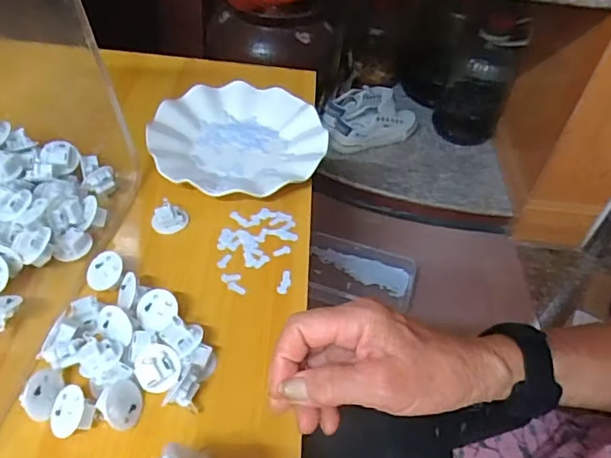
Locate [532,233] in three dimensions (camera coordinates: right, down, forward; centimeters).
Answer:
(51.5, 1.0, 121.4)

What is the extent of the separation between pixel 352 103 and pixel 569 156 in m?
0.535

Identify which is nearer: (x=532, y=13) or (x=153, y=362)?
(x=153, y=362)

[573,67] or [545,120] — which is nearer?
[573,67]

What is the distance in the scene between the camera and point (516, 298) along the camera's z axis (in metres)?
1.234

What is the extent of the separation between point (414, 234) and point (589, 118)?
448 mm

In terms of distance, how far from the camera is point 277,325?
1.448 feet

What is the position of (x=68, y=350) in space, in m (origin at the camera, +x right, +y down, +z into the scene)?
(-0.168, 0.086, 0.380)

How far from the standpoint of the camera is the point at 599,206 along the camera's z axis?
1137mm

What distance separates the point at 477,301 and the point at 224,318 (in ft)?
3.090

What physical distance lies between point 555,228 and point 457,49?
0.503 m

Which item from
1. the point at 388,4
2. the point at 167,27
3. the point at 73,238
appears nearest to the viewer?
the point at 73,238

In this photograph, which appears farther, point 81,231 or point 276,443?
point 81,231

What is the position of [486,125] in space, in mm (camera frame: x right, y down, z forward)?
(454, -260, 1343)

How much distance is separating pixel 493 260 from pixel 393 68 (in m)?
0.611

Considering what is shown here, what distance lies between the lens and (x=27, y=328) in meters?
0.417

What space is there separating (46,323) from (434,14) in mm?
1180

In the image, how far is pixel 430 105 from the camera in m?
1.481

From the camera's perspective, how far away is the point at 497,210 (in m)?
1.216

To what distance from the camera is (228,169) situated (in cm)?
55.6

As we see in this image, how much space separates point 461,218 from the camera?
1.247 meters

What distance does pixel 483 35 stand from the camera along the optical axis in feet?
4.053

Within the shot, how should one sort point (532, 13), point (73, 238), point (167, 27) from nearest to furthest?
point (73, 238)
point (532, 13)
point (167, 27)
